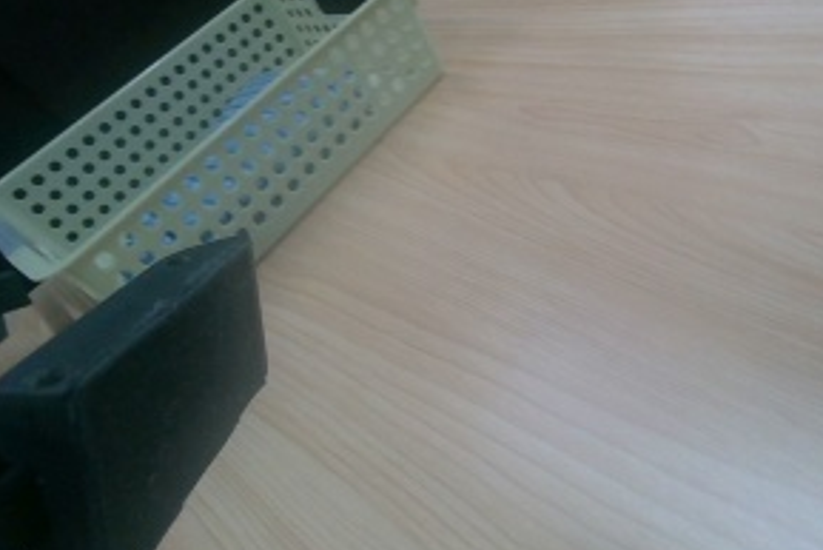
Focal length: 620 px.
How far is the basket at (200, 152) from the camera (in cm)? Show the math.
True size ~ 27.5 cm
Edges: (42, 283), (414, 5)
Size in pixels = sqrt((414 - 42)**2 + (283 - 5)**2) = 464 px
Distance from the camera = focal length * true size / size in pixels = 620 * 27.5 / 464 = 36.7 cm
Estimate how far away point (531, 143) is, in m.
0.368
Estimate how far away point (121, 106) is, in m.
0.483
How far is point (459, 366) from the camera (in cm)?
27.3
